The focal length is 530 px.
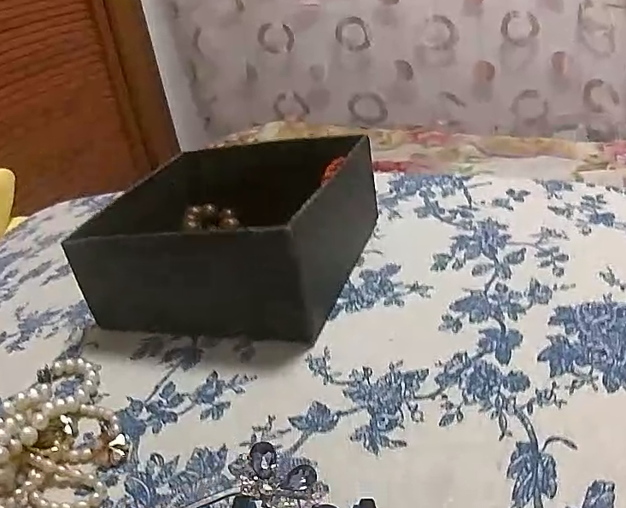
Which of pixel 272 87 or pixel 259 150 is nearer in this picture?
pixel 259 150

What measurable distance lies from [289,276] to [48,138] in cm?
111.4

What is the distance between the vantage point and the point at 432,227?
1.028ft

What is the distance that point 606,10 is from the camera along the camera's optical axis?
5.316 ft

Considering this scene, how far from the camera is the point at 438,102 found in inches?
80.80

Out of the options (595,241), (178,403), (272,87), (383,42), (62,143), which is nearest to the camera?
(178,403)

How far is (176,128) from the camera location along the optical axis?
240.9 centimetres

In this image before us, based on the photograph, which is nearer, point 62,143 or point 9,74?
point 9,74

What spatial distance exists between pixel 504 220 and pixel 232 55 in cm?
214.2

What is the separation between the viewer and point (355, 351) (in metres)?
0.221

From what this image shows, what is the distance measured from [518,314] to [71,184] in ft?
3.897

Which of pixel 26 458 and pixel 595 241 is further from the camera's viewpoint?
pixel 595 241

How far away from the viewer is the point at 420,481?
15.5cm

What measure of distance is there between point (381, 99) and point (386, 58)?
18.0 cm

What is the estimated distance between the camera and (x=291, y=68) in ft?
7.104

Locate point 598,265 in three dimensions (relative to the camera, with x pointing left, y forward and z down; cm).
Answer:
(-15.1, 25.2, -0.1)

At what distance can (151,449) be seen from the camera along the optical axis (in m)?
0.188

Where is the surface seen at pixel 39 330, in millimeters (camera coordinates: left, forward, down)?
(168, 291, 40)

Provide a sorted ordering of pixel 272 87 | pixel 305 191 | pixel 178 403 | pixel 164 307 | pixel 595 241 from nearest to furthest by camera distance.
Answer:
pixel 178 403
pixel 164 307
pixel 595 241
pixel 305 191
pixel 272 87

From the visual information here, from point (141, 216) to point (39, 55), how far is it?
3.386ft

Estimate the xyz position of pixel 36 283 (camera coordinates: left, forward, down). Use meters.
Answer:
(0.206, 0.357, 0.012)

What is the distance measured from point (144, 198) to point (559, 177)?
1018 millimetres

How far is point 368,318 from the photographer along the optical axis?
239mm
